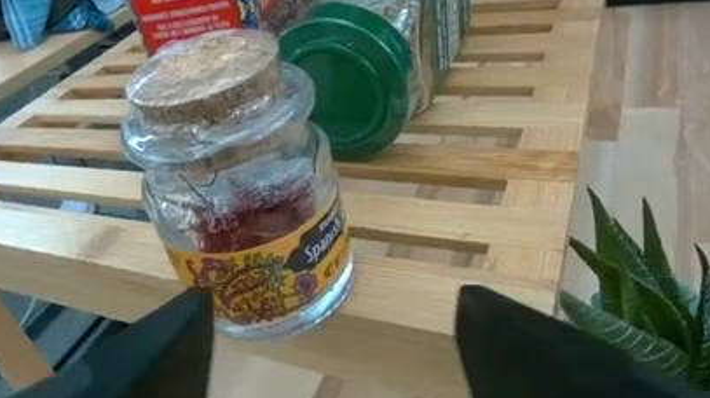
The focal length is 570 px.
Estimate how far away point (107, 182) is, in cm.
22.6
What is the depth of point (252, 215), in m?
0.12
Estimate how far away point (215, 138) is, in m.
0.12
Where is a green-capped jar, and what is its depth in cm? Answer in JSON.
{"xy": [372, 39], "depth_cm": 16.8}
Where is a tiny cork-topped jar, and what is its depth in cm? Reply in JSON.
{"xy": [225, 144], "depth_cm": 11.8}
